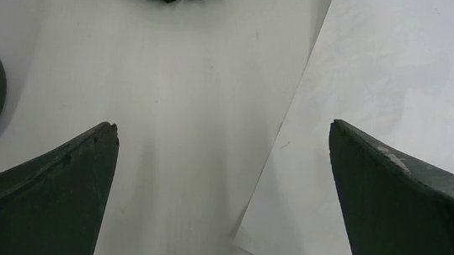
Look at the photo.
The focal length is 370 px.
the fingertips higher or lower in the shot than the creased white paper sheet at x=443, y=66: Lower.
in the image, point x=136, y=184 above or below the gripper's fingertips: Below.
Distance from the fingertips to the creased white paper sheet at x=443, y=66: 16.0 centimetres.
